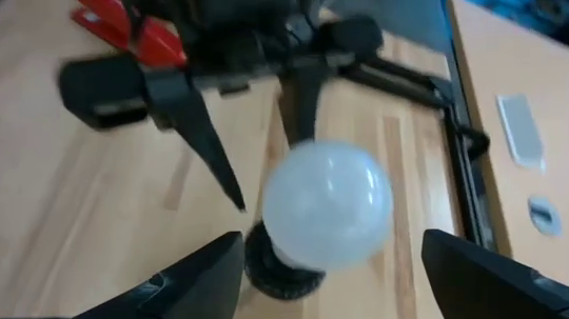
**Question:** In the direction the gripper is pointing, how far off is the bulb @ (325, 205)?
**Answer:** Approximately 2.8 centimeters.

